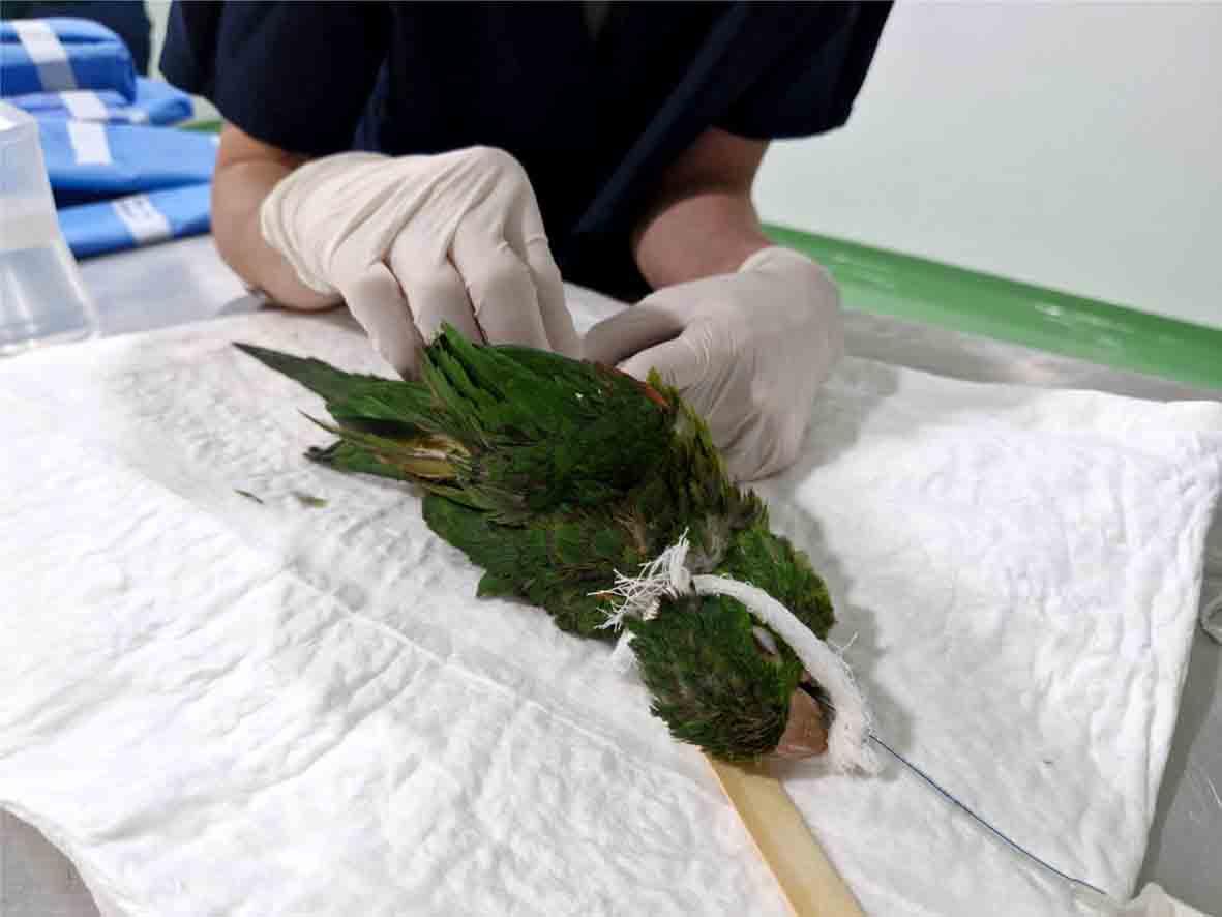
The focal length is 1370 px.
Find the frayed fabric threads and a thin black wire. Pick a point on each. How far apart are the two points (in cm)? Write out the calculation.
Frayed fabric threads: pixel (769, 615), depth ≈ 39.6 cm
Thin black wire: pixel (983, 821), depth ≈ 39.8 cm
Gap in the image plane ≈ 8.6 cm
Depth gap = 39.8 - 39.6 = 0.2 cm
Straight-line distance = √(gap in the image plane² + depth gap²) = √(8.6² + 0.2²) = 8.6 cm
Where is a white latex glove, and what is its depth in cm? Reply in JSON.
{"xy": [423, 247], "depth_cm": 51.5}
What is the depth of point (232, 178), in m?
0.653
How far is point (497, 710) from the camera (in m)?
0.415
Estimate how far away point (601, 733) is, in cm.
41.5
